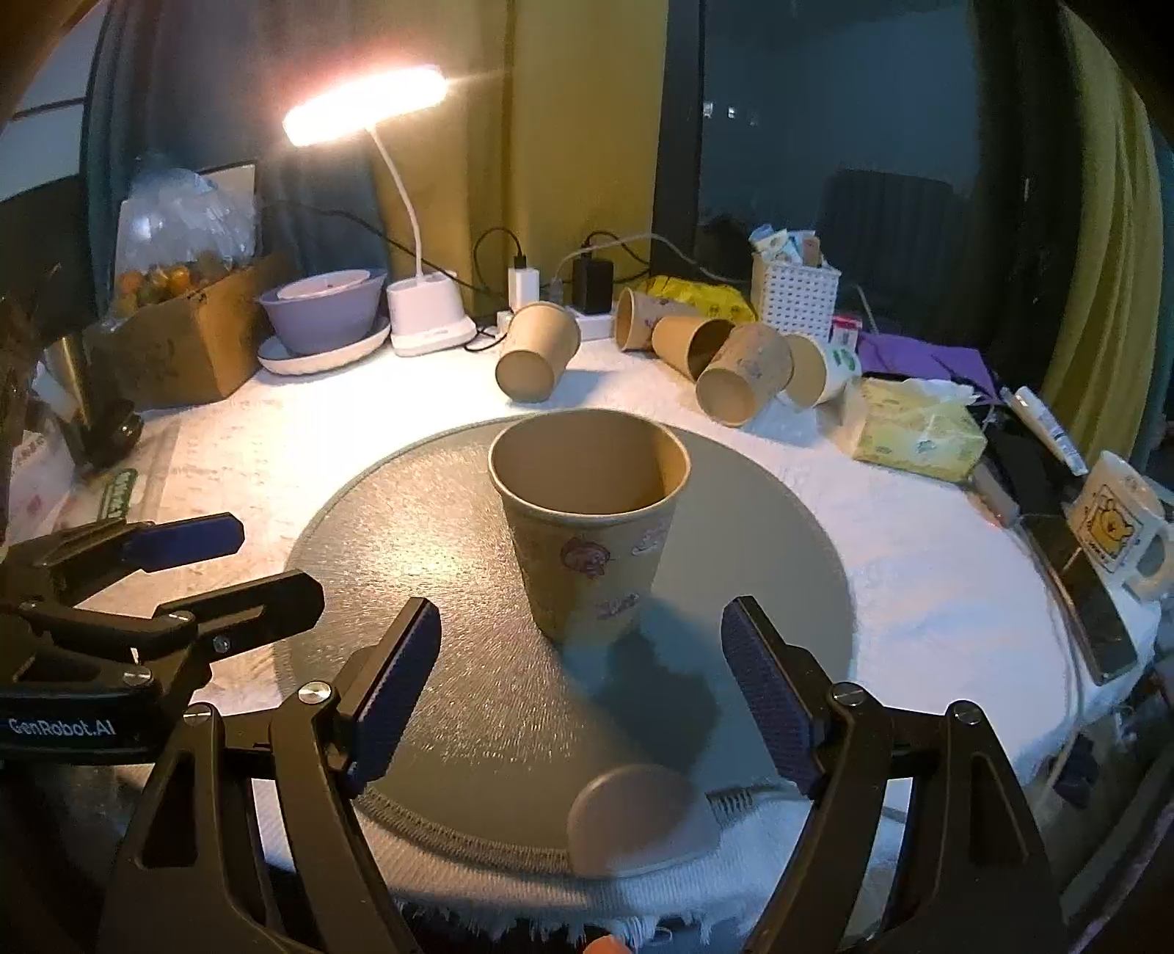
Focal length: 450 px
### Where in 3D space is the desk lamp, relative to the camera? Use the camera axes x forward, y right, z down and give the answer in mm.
(510, -186, -198)

